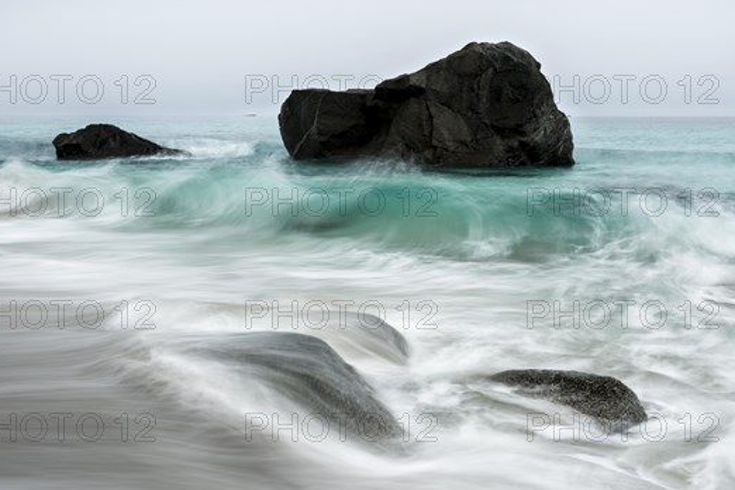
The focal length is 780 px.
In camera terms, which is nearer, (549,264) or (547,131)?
(549,264)

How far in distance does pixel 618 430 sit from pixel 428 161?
1961 cm

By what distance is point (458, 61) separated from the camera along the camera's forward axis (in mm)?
23919

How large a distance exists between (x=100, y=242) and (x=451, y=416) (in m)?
8.70

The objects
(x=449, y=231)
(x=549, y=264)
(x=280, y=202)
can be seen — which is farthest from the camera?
(x=280, y=202)

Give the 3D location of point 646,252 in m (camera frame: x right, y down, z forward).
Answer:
(4.19, 0.12, 11.65)

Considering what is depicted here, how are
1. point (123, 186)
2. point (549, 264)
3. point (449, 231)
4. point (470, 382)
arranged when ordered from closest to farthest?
point (470, 382)
point (549, 264)
point (449, 231)
point (123, 186)

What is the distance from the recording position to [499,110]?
2400 centimetres

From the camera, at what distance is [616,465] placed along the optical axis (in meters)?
4.30

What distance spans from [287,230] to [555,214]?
4714mm

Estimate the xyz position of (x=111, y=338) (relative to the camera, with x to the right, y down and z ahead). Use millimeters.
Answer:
(-1794, 657, 5529)

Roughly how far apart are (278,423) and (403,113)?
21.3 metres

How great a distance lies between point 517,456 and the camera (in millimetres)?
4299

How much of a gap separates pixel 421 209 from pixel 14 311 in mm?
8993

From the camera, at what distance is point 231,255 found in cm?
1151

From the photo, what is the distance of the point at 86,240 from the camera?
1243 cm

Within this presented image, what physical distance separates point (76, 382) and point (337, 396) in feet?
5.08

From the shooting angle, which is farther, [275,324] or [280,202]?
[280,202]

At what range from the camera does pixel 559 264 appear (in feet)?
35.8

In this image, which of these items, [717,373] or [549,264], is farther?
[549,264]

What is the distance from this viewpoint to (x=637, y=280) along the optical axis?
9928 millimetres

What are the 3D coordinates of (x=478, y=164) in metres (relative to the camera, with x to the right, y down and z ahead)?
(3.38, -2.48, 23.85)

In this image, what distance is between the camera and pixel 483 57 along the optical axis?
23856mm
